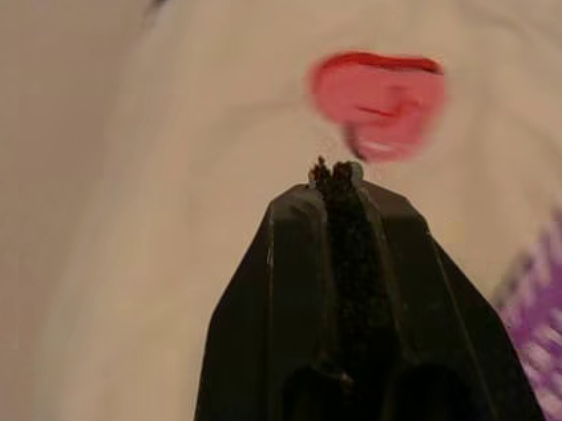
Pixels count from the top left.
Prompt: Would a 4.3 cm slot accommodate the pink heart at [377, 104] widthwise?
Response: no

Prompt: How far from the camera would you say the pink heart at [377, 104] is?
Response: 270 mm.

